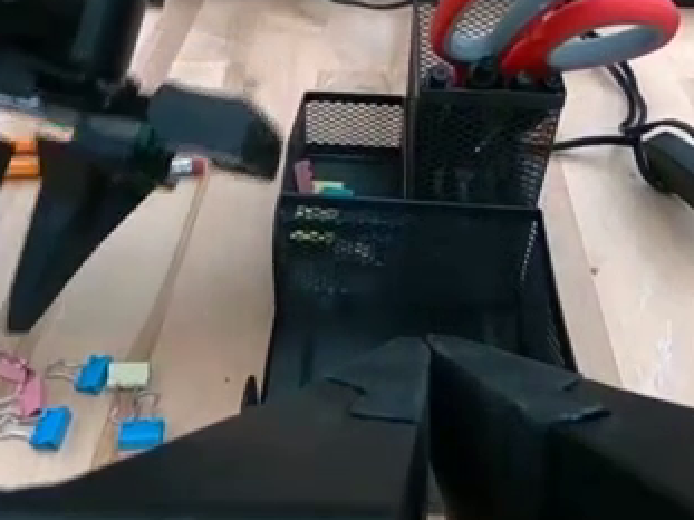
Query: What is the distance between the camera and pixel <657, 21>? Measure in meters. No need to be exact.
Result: About 0.22 meters.
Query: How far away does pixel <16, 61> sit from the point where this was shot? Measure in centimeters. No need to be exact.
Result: About 25 centimeters.
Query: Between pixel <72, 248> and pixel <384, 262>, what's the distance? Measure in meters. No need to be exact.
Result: About 0.12 meters.
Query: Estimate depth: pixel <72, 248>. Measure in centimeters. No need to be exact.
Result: About 27 centimeters.
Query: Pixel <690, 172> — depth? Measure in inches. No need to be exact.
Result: About 13 inches.
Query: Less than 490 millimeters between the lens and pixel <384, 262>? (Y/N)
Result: Y.
